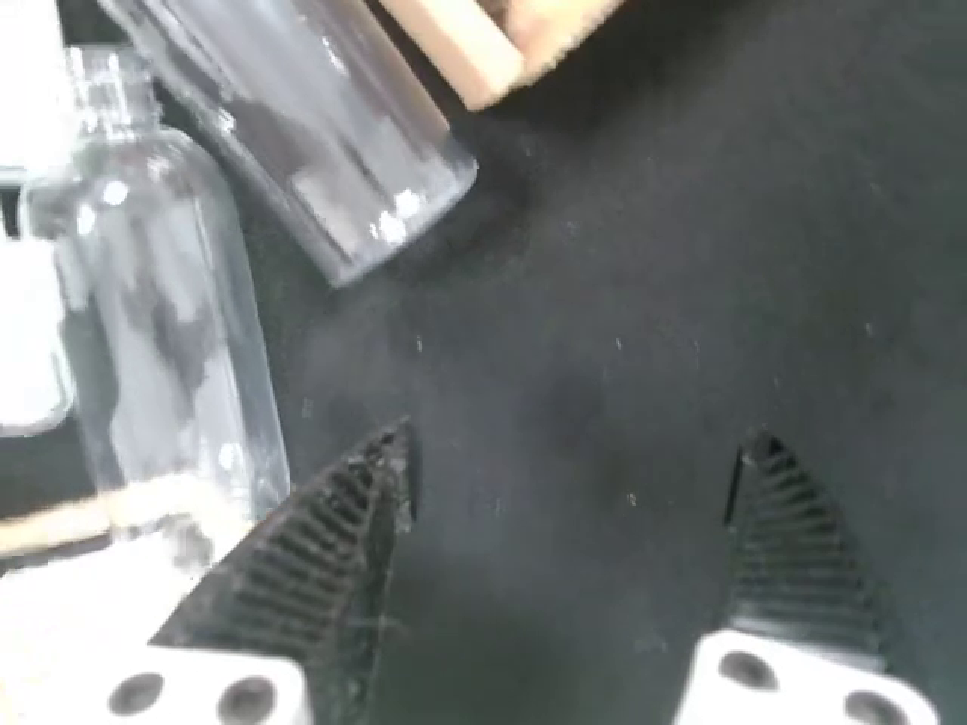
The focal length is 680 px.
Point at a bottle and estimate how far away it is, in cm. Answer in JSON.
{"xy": [176, 414], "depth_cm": 16.1}
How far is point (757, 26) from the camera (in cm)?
16.8
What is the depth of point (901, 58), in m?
0.173
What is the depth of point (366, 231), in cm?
13.6
